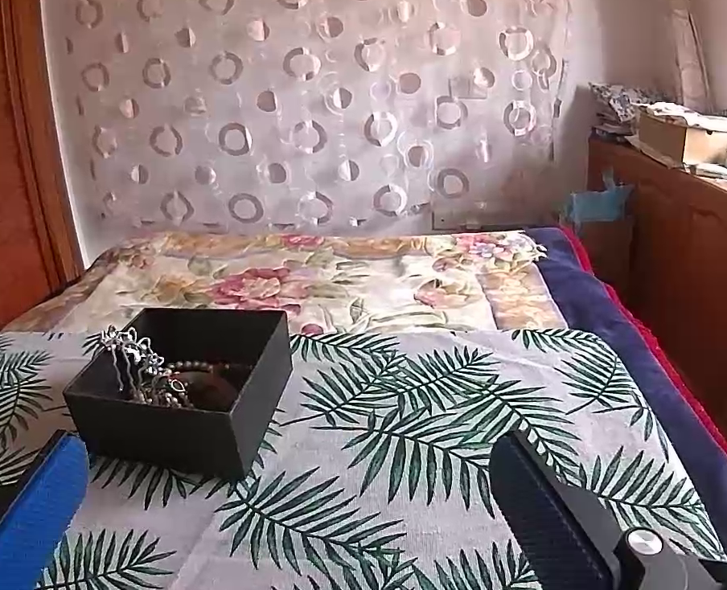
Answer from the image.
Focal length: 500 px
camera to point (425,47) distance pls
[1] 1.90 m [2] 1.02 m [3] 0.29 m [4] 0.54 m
[1]
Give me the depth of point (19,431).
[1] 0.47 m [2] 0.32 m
[2]
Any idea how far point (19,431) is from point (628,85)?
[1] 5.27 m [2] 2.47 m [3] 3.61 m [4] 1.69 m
[2]
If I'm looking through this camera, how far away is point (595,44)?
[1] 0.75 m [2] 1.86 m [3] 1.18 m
[2]
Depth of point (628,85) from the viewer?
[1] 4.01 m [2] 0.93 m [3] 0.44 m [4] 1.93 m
[4]
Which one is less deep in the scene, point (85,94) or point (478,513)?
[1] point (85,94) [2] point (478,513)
[2]
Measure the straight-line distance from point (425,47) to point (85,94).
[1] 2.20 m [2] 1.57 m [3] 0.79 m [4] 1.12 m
[2]
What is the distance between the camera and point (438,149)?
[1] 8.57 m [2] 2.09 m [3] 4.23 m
[2]
